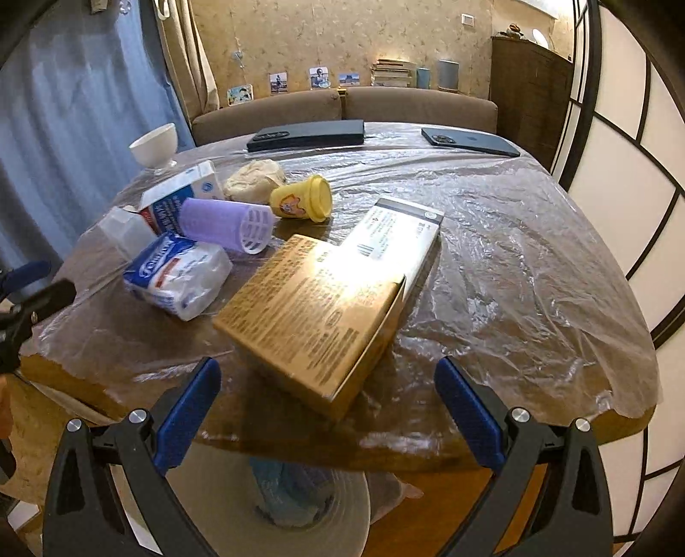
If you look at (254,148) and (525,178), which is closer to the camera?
(525,178)

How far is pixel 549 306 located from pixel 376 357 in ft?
0.414

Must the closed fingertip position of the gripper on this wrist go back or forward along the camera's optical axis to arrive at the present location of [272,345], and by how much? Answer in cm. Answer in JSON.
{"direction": "back", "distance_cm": 4.3}

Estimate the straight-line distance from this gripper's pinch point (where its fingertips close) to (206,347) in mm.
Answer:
75

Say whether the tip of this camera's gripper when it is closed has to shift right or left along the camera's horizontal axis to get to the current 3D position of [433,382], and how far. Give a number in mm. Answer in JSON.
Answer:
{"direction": "right", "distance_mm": 49}

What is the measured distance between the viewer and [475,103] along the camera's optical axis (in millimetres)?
1054

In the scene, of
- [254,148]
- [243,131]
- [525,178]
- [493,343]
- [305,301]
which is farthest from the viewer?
[243,131]

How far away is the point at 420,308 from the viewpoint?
14.1 cm

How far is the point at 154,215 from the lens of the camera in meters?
0.182

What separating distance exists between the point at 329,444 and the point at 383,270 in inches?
3.14

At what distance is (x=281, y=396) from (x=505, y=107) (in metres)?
1.893

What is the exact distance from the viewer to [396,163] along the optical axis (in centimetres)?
25.2

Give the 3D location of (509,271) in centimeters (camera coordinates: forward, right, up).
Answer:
(15.1, 12.2, 1.3)

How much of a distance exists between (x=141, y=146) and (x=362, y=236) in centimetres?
37.8

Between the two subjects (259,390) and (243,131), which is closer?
(259,390)

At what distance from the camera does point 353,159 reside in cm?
26.3

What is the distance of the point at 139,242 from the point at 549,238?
335 mm

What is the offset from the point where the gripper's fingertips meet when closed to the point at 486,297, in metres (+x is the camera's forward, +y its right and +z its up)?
(0.010, 0.093, 0.032)

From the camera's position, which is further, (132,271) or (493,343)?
(132,271)

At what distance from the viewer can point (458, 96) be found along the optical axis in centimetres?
106.7

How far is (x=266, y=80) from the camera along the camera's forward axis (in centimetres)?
125.9

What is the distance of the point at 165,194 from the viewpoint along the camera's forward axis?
18.0 cm

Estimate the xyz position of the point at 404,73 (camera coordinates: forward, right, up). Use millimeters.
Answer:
(1141, 447, 1310)

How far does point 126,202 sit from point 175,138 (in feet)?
0.417

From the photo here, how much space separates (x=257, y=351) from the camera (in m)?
0.086

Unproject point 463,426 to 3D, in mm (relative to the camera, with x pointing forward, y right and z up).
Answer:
(79, 49, -51)

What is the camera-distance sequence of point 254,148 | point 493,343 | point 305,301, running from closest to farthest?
point 305,301 → point 493,343 → point 254,148
